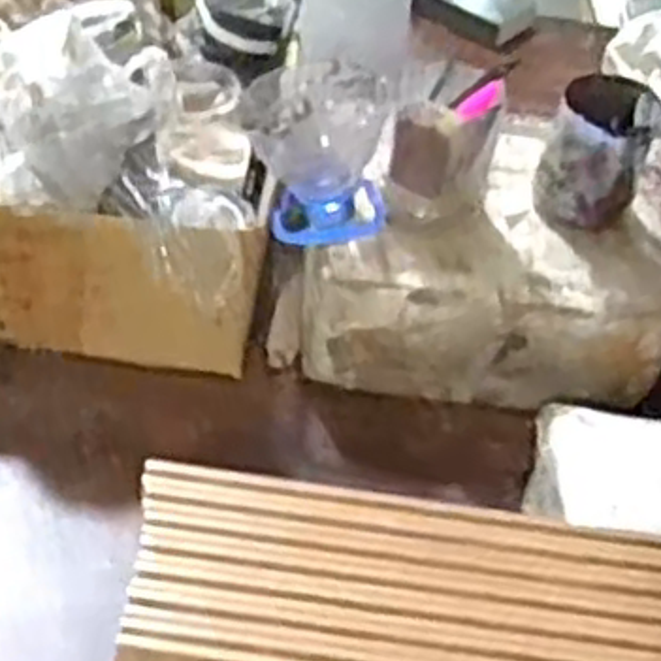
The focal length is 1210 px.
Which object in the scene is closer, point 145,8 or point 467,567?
point 467,567

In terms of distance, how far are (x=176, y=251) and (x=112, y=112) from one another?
8.6cm

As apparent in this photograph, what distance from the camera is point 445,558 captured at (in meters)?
0.603

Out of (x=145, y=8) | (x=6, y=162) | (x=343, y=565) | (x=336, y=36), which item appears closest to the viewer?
(x=343, y=565)

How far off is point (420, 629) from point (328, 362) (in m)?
0.214

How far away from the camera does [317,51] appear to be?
107.0 centimetres

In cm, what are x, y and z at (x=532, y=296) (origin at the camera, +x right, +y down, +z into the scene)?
(11.7, -2.0, 72.3)

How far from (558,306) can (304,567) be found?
23.6cm

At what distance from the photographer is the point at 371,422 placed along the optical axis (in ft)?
2.527

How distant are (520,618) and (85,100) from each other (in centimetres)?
35.1

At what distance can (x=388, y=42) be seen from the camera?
1112 mm

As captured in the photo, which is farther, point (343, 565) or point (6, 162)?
point (6, 162)

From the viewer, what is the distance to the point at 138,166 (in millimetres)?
673

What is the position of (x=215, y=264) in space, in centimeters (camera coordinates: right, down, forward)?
(-6.5, -3.7, 68.2)

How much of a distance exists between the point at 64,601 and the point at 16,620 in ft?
0.088

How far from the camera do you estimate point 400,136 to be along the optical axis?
2.357 feet

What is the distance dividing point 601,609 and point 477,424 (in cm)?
19.1

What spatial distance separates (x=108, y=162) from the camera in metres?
0.665

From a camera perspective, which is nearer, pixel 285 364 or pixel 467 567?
pixel 467 567

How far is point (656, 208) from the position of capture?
794mm

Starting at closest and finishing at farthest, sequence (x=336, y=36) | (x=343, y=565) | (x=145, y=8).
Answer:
(x=343, y=565), (x=145, y=8), (x=336, y=36)

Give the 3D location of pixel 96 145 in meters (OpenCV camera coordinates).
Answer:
(-0.130, -0.102, 0.661)

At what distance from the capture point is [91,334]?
2.449 ft
